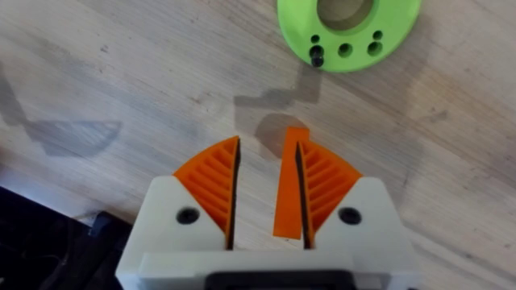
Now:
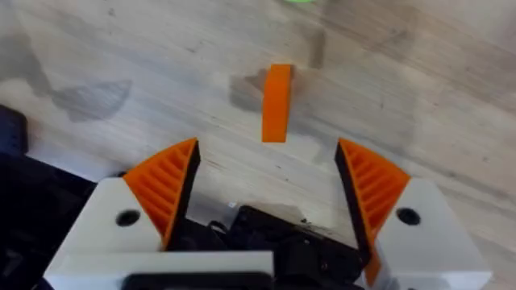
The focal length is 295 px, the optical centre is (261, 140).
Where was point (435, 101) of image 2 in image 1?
[465, 185]
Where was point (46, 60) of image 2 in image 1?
[21, 89]
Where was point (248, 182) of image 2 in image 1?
[244, 238]
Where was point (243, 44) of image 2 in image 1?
[257, 101]
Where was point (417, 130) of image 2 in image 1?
[439, 211]
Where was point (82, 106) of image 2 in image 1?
[61, 142]
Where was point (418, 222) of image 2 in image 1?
on the gripper
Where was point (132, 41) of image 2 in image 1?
[126, 81]
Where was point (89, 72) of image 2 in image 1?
[72, 107]
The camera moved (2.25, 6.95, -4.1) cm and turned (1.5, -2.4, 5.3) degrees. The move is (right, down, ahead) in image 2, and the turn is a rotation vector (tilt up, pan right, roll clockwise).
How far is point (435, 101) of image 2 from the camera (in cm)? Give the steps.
Same point in image 1: (465, 185)
Lens distortion: small
With the camera's turn undone = (465, 185) rotated by (-1.5, 2.4, -5.3) degrees = (488, 174)
Parallax in y = 174 − 101 = 73 px
Pixels from centre = 174 − 140 = 34 px
Depth = (focal length × move down − pixels from centre × move ahead) ÷ parallax = (295 × 6.95 − 34 × (-4.1)) ÷ 73 = (2050.25 − (-139.4)) ÷ 73 = 2189.65 ÷ 73 = 30.0 cm
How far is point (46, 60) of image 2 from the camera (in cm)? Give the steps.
Same point in image 1: (21, 89)
Lens distortion: small
With the camera's turn undone = (21, 89) rotated by (-1.5, 2.4, -5.3) degrees = (38, 119)
Parallax in y = 119 − 60 = 59 px
Pixels from centre = 119 − 140 = -21 px
Depth = (focal length × move down − pixels from centre × move ahead) ÷ parallax = (295 × 6.95 − (-21) × (-4.1)) ÷ 59 = (2050.25 − 86.1) ÷ 59 = 1964.15 ÷ 59 = 33.3 cm
